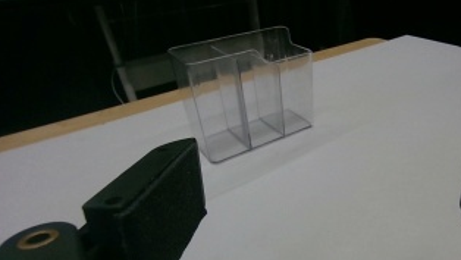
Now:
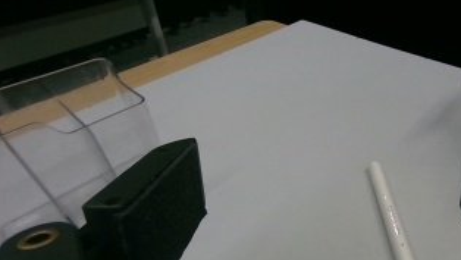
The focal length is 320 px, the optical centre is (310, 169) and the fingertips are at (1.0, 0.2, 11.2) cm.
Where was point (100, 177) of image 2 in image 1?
[275, 114]
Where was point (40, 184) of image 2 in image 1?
[241, 111]
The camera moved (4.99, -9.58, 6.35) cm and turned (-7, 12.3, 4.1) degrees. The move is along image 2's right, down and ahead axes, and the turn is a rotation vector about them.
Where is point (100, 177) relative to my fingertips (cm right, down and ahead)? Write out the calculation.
In image 1: (275, 114)
Lens distortion: small
Without the rotation = (275, 114) rotated by (7, -12.3, -4.1) degrees = (195, 74)
Shift in y = 74 - 177 = -103 px
Pixels from centre = 74 - 169 = -95 px
Depth = (focal length · move down - pixels from centre · move ahead) / shift = (320 · (-9.58) - (-95) · 6.35) / (-103) = (-3065.6 - (-603.25)) / (-103) = -2462.35 / (-103) = 23.9 cm
Right of the camera = (x - centre x) · depth / focal length = (100 - 310) · 23.9 / 320 = -15.7 cm
Down from the camera = (y - centre y) · depth / focal length = (177 - 169) · 23.9 / 320 = 0.6 cm
From the fingertips = (right, down, depth) - fingertips = (-15.7, 0.6, 23.9) - (1.0, 0.2, 11.2) = (-16.7, 0.4, 12.7) cm
Between the fingers? no
